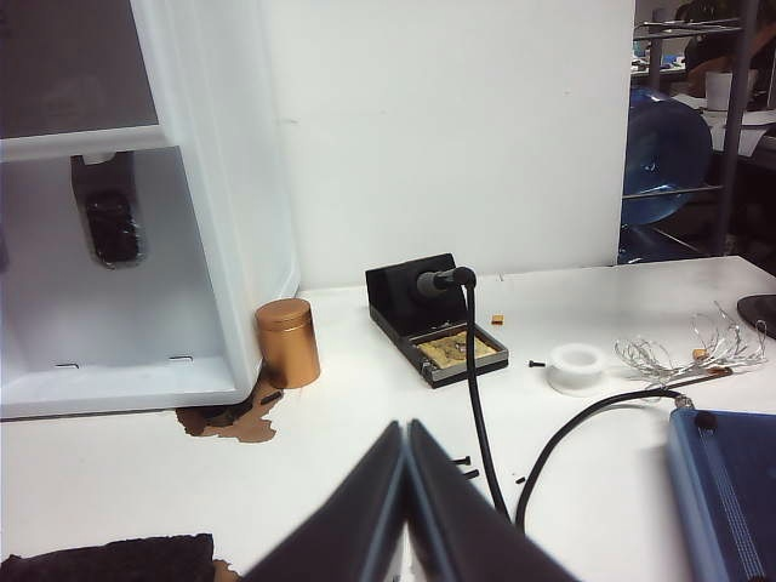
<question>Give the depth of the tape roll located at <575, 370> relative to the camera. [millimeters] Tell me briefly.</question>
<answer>The depth of the tape roll located at <575, 370> is 427 mm.</answer>
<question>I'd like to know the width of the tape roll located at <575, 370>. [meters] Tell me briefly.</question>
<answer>In reality, the tape roll located at <575, 370> is 0.04 m wide.</answer>
